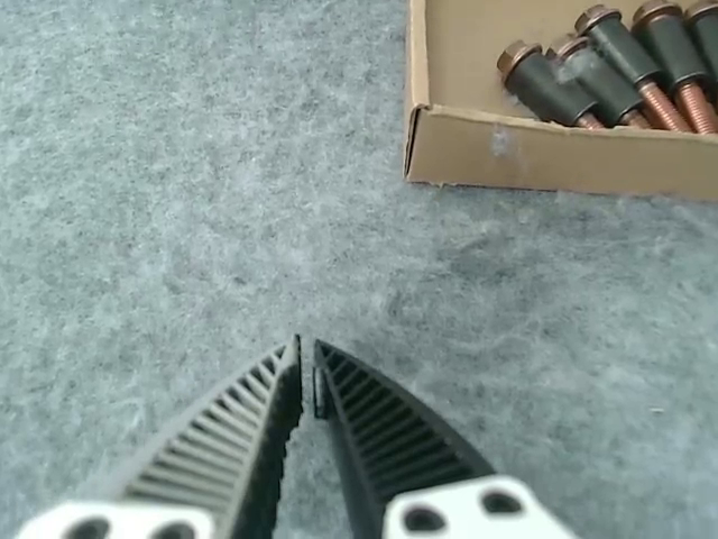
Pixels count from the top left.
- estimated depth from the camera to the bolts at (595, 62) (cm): 19.5
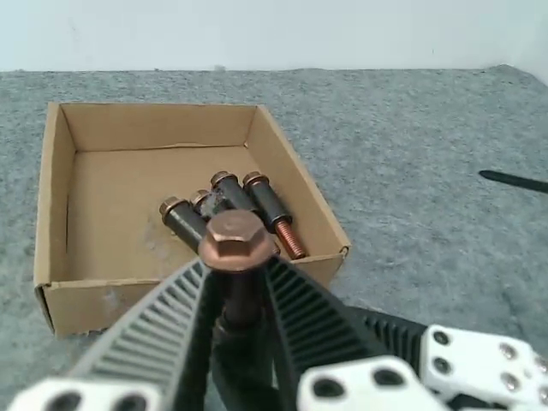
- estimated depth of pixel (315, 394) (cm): 7.1
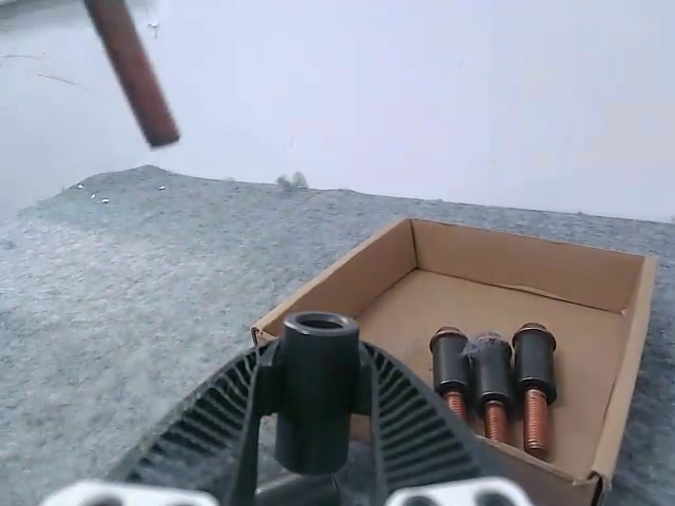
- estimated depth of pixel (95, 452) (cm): 21.8
